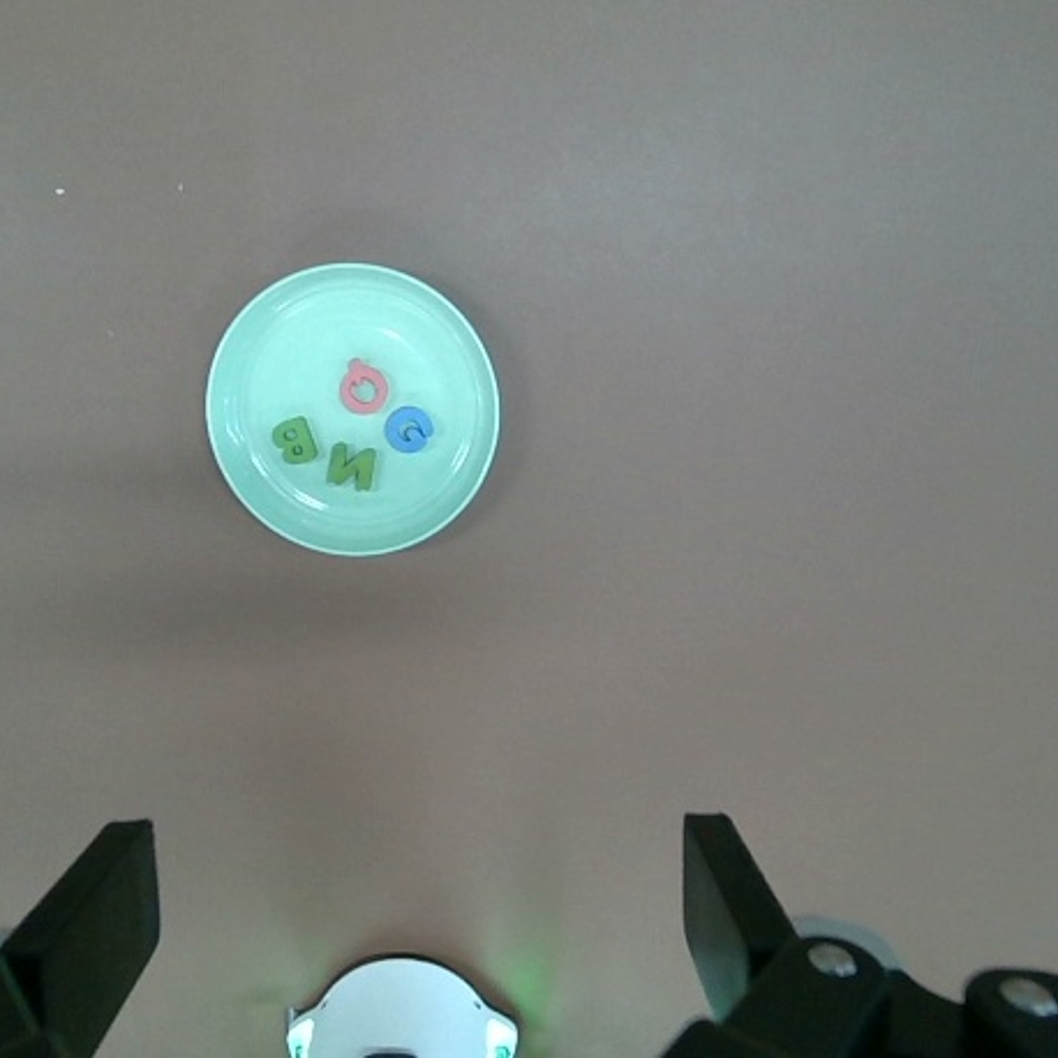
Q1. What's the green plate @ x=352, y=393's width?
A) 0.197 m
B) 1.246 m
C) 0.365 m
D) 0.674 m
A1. A

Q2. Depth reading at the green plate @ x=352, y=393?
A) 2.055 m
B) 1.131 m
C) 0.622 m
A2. C

